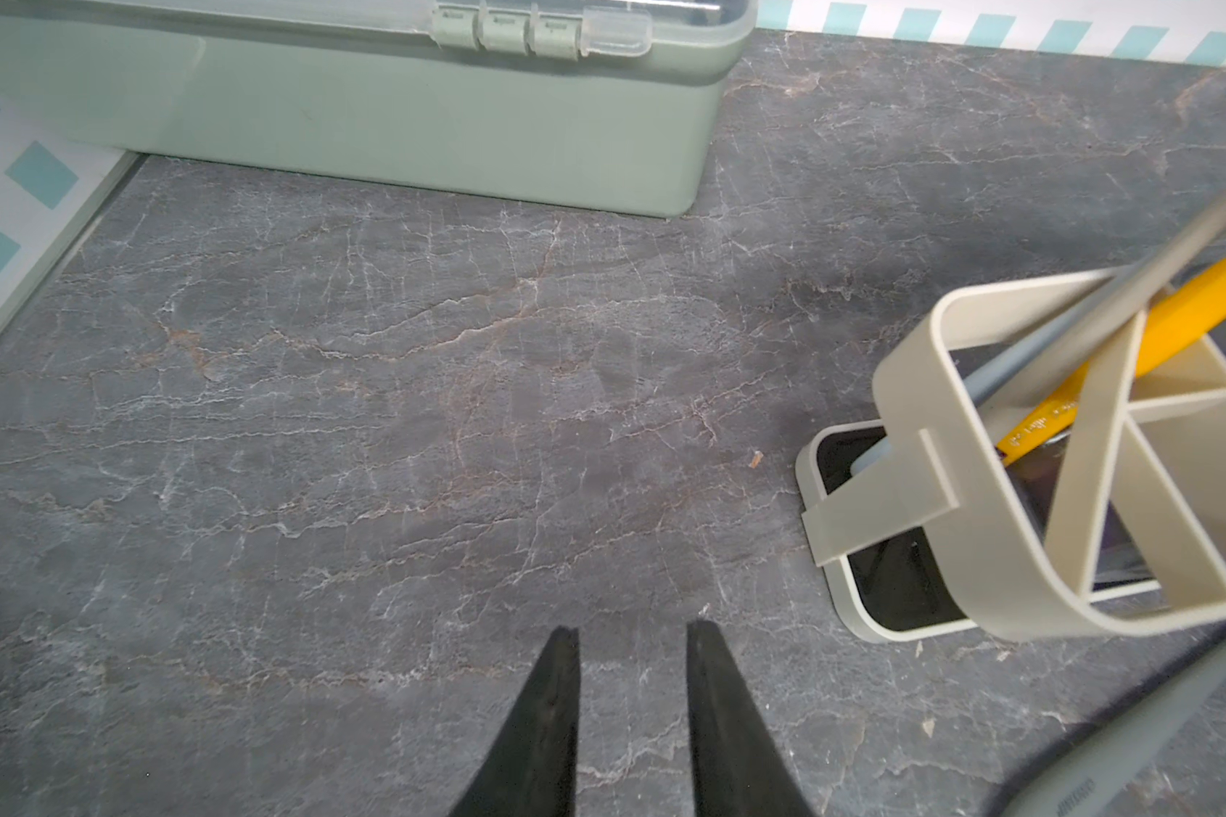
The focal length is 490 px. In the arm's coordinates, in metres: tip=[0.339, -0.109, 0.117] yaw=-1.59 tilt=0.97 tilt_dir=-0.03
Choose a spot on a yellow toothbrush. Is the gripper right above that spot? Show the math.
Yellow toothbrush: pixel (1187, 329)
Going straight down, the gripper lands at: (625, 658)
Gap right in the image ≈ 0.138 m
Gap up in the image ≈ 0.066 m
Image right, in the arm's axes = (cos(yaw), sin(yaw)) = (cos(-1.59), sin(-1.59)) = (-0.019, -1.000)
Image up, in the arm's axes = (-sin(yaw), cos(yaw)) = (1.000, -0.019)
Move = gap right × image right + gap up × image up = 0.138 × (-0.019, -1.000) + 0.066 × (1.000, -0.019) = (0.063, -0.139) m
Target = tip + move = (0.339, -0.109) + (0.063, -0.139) = (0.402, -0.248) m
Distance to move = √(0.063² + (-0.139)²) = 0.153 m
Lined up (within 0.02 m)? 0.153 ≥ 0.02, so no
